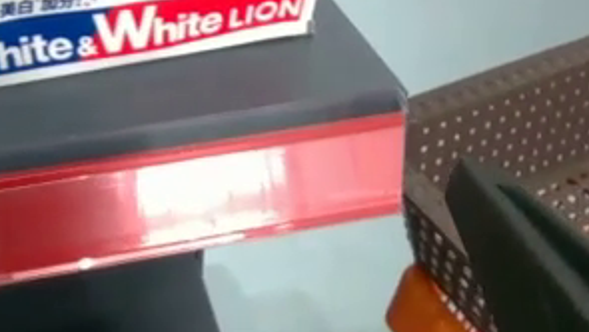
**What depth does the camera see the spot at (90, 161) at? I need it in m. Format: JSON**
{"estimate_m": 0.234}

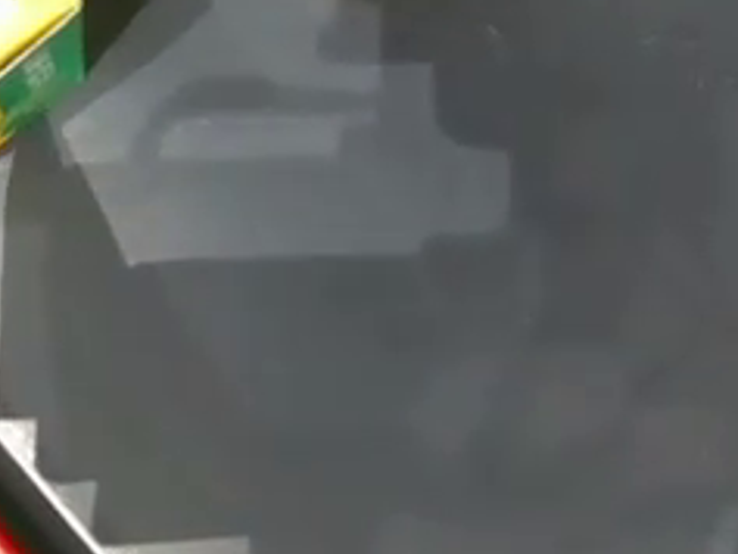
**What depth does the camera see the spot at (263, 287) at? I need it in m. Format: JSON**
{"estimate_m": 0.161}

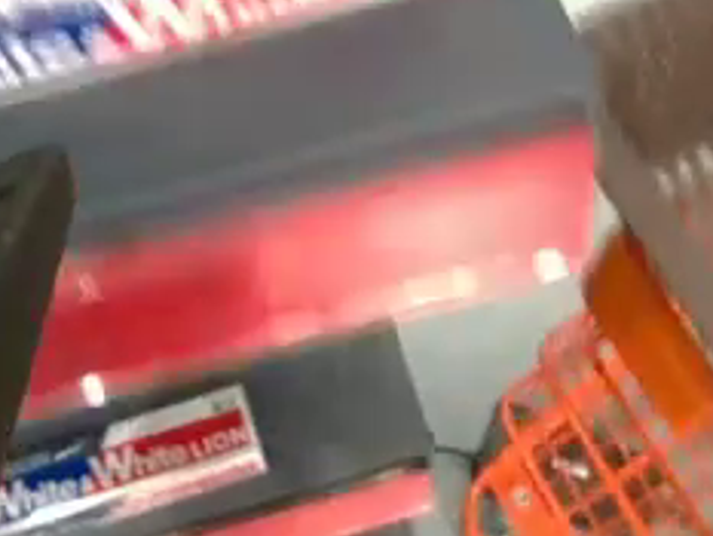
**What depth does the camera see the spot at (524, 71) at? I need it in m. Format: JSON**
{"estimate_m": 0.256}

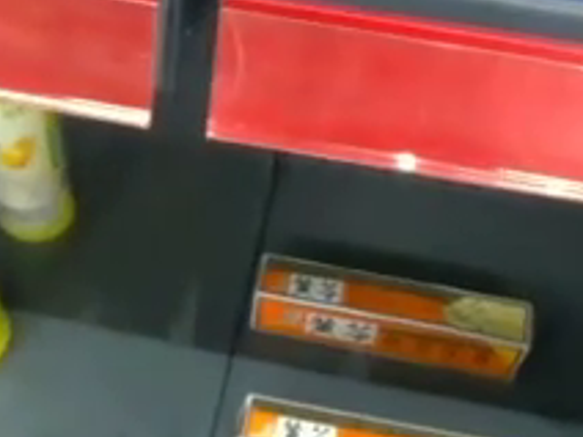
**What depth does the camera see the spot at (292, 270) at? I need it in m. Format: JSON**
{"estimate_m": 0.632}

